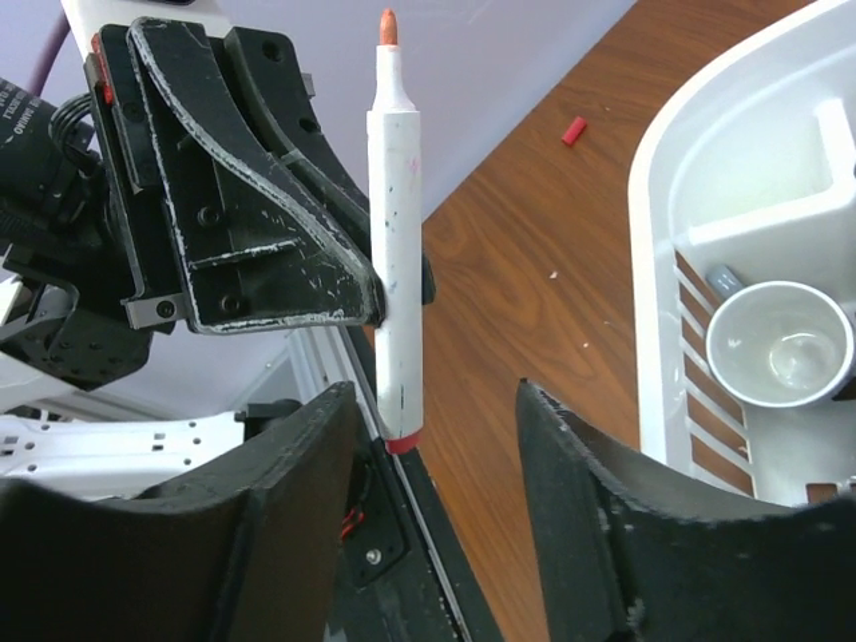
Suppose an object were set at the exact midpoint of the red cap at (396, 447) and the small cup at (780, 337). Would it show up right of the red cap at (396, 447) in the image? yes
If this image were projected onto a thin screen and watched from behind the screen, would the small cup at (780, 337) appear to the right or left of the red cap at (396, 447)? left
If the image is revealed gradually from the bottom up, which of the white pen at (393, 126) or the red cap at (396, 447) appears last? the white pen
